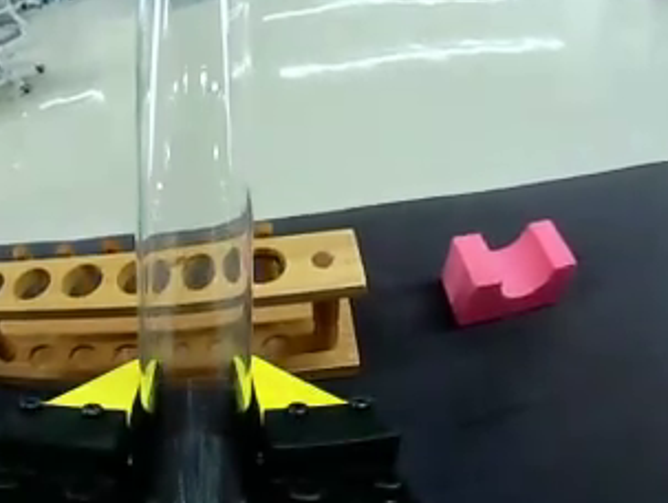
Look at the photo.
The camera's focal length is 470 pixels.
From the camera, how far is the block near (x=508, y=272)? That's 28.8 cm.
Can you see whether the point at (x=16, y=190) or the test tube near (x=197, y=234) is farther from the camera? The point at (x=16, y=190) is the farther one.
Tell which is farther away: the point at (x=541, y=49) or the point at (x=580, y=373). The point at (x=541, y=49), by depth.
